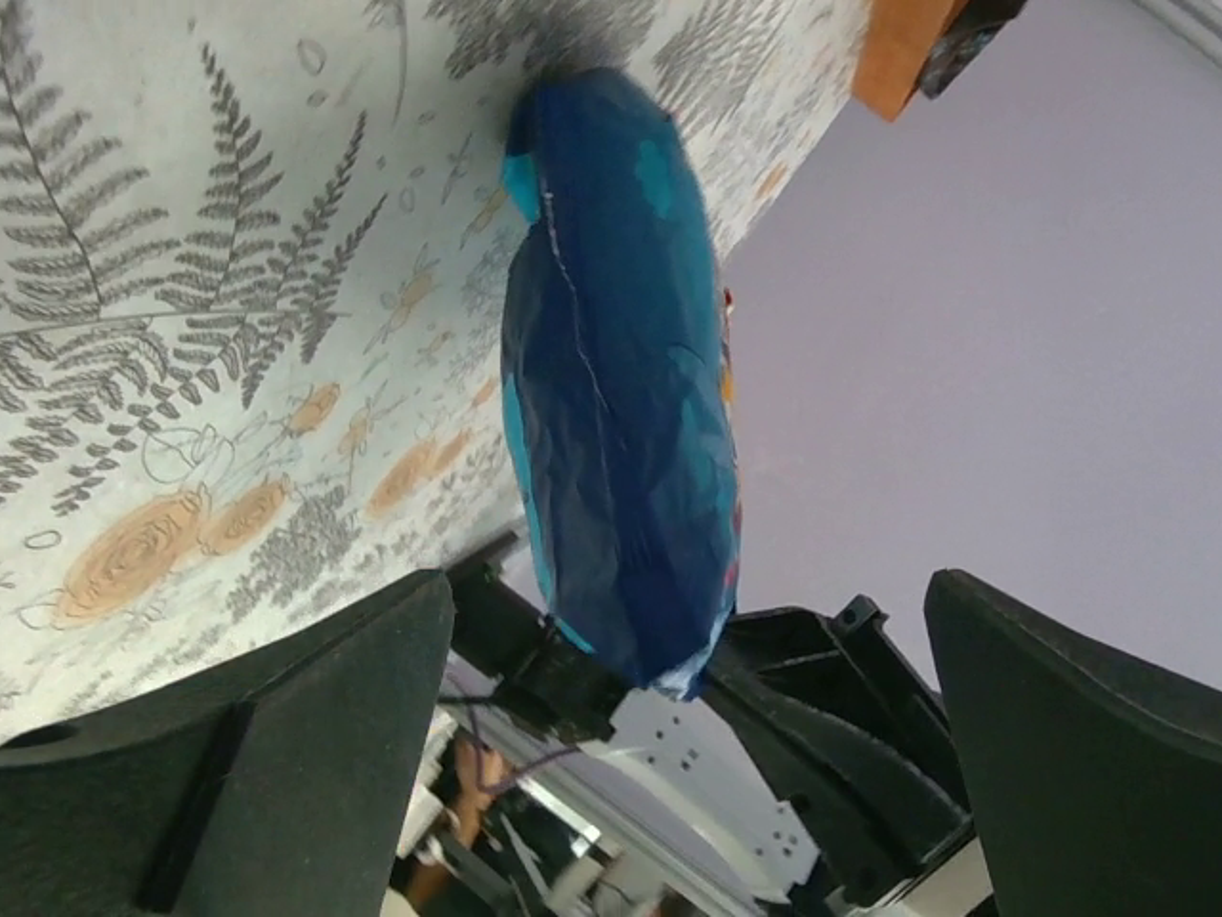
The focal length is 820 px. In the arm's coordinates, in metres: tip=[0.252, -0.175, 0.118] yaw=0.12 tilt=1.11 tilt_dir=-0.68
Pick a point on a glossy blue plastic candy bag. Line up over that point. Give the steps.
Glossy blue plastic candy bag: at (617, 377)
Going straight down, the gripper lands at: (222, 238)
Gap right in the image ~ 0.021 m
Gap up in the image ~ -0.018 m
Image right, in the arm's axes = (cos(yaw), sin(yaw)) = (cos(0.12), sin(0.12)) = (0.993, 0.120)
Image up, in the arm's axes = (-sin(yaw), cos(yaw)) = (-0.120, 0.993)
Move = gap right * image right + gap up * image up = 0.021 * (0.993, 0.120) + (-0.018) * (-0.120, 0.993) = (0.023, -0.015) m
New position = tip + move = (0.252, -0.175) + (0.023, -0.015) = (0.275, -0.190) m
Length of the move = sqrt(0.023**2 + (-0.015)**2) = 0.027 m
Already lined up (within 0.02 m)? 0.027 >= 0.02, so no
